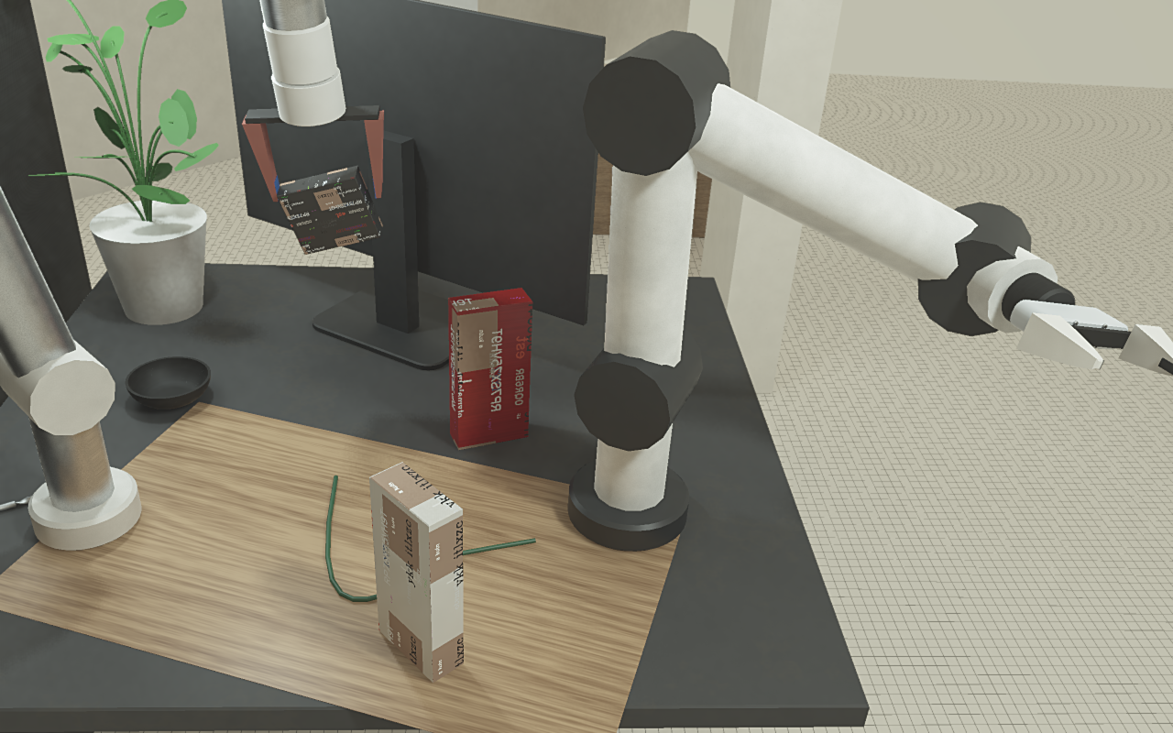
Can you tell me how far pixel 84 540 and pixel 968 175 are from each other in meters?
3.876

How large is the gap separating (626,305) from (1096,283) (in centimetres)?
289.8

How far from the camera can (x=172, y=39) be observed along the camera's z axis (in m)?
3.501

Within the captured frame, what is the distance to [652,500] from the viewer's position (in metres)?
1.072

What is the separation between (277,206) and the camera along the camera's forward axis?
1471 millimetres

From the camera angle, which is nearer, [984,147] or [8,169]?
[8,169]

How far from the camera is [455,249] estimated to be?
52.59 inches

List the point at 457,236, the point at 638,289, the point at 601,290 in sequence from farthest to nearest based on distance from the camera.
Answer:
the point at 601,290
the point at 457,236
the point at 638,289

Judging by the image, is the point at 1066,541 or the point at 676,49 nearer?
the point at 676,49

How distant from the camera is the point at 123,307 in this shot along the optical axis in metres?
1.415

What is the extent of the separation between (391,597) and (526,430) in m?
0.358

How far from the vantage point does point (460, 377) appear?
1.151m

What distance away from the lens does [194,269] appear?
1400 mm

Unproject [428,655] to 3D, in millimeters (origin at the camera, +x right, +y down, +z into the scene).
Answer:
(-137, 251, 892)

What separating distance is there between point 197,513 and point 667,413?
509 millimetres

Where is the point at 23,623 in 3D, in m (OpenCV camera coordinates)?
(-0.513, 0.234, 0.937)

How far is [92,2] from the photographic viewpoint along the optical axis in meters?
3.249
